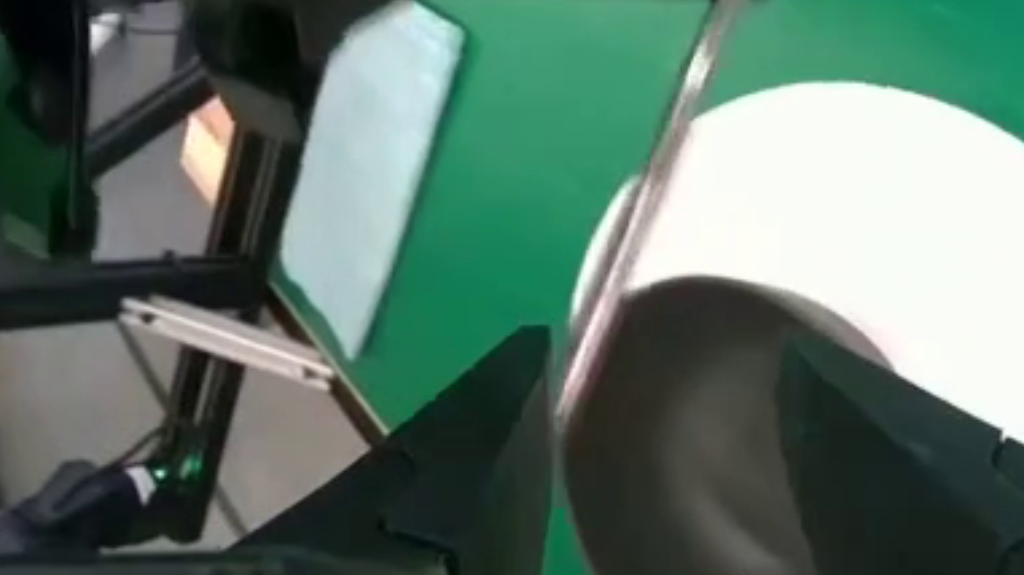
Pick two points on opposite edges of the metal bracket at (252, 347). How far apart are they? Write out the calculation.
Actual span ≈ 15.2 cm
Edges: (125, 303), (333, 376)
Span in the image = √((333 - 125)² + (376 - 303)²) = 220 px
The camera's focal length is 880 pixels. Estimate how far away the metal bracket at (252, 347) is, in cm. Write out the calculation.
Depth = focal length × actual span / span in the image = 880 × 15.2 / 220 = 60.8 cm
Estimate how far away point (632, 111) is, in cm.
42.3
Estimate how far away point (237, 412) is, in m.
0.709
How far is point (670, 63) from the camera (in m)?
0.405
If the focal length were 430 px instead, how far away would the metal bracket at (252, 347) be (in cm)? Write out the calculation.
Depth = focal length × actual span / span in the image = 430 × 15.2 / 220 = 29.7 cm
